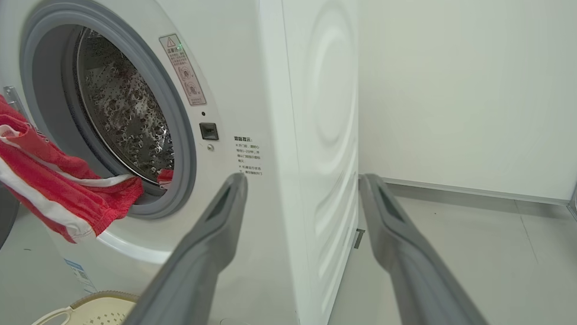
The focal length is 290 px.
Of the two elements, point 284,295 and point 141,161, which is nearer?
point 284,295

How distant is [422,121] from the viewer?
812mm

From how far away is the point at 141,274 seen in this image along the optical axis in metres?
0.511

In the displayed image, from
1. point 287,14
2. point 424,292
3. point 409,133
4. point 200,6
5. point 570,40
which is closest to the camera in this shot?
point 424,292

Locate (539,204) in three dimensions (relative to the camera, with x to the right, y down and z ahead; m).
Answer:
(0.773, 0.129, 0.866)

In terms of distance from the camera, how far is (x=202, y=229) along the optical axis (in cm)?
8.5

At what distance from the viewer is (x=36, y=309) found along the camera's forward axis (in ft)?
2.206

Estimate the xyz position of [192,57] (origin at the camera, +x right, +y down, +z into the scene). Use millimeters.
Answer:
(-99, -108, 306)

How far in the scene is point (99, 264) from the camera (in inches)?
22.00

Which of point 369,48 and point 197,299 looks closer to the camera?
point 197,299

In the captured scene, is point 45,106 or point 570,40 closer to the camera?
point 45,106

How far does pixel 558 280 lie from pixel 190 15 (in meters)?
0.878

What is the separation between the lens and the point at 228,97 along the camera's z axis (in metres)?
0.289

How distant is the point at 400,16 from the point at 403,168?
1.381 ft

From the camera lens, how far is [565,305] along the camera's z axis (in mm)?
562

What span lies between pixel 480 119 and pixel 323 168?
1.780 feet

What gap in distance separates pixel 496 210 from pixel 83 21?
1.064m

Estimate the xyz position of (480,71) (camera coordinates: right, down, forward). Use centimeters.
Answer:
(46.1, -22.0, 70.3)

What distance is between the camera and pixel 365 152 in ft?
3.041

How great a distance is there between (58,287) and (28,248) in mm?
279

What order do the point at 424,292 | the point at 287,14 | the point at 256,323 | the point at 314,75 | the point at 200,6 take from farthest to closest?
the point at 256,323 > the point at 314,75 > the point at 287,14 > the point at 200,6 > the point at 424,292

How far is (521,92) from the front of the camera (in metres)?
0.687

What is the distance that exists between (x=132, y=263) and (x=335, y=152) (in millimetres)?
409
